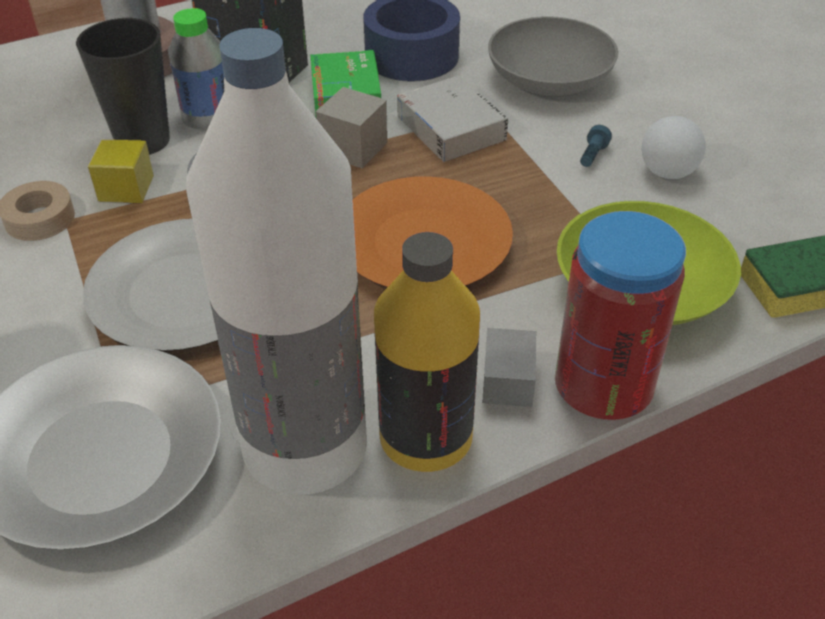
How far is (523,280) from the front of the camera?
80.0cm

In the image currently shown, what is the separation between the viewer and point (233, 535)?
0.630m

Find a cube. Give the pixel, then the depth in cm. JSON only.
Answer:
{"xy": [121, 171], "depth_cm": 85.0}

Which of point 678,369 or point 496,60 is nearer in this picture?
point 678,369

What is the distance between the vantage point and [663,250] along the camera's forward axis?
0.615 meters

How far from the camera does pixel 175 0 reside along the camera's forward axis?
279.7 cm

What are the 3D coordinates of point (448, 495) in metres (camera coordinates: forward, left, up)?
(0.651, -0.024, -0.125)

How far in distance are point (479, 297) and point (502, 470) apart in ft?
0.559

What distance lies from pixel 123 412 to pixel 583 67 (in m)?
0.609

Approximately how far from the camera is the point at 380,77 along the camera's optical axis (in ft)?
3.364

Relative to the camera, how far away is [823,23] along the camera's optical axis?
3.619ft

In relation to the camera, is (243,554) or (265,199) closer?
(265,199)

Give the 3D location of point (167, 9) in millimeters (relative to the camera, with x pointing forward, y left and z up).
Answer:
(1133, 287, 350)

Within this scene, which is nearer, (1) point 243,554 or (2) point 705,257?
(1) point 243,554

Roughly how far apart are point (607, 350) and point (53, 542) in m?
0.372

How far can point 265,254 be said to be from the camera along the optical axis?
501 millimetres

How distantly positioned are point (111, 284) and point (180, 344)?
3.86 inches

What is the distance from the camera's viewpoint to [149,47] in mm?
855
